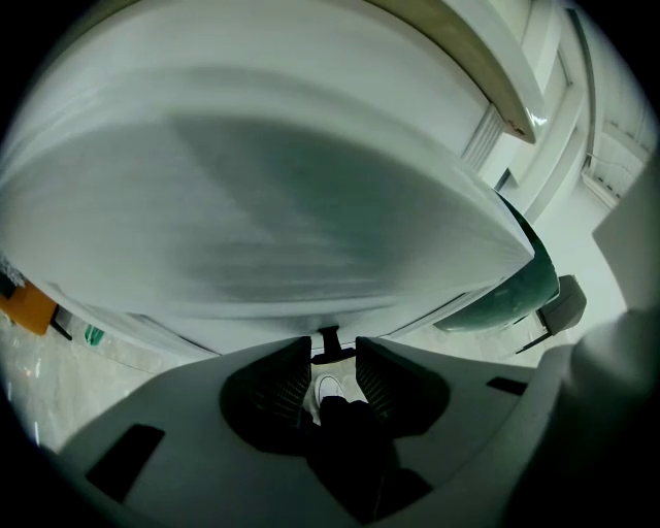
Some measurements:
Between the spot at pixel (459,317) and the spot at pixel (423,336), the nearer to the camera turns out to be the spot at pixel (459,317).
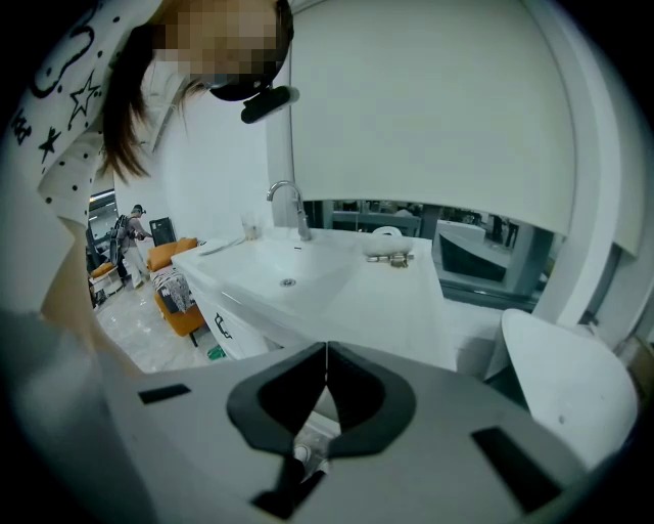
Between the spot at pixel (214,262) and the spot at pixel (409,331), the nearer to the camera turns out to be the spot at pixel (409,331).
